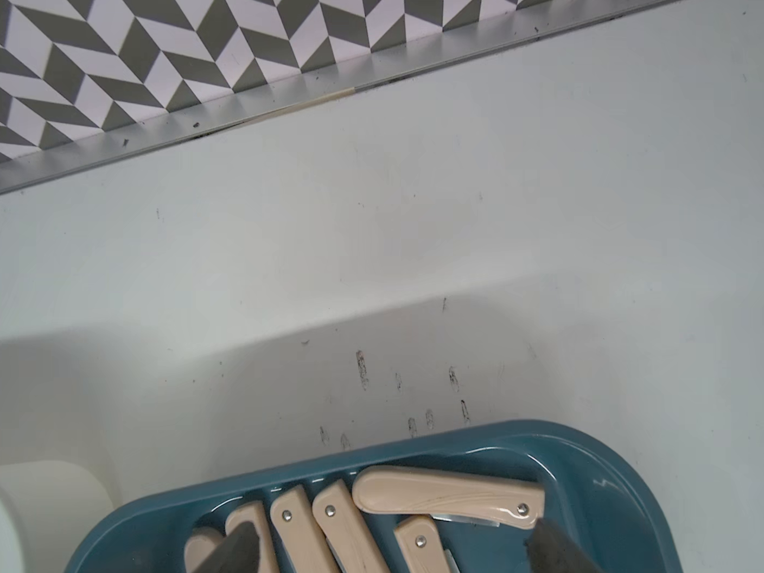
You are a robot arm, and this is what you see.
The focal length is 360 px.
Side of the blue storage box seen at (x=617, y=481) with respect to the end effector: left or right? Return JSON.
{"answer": "right"}
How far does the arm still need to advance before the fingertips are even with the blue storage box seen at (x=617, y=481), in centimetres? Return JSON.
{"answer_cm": 4.1}
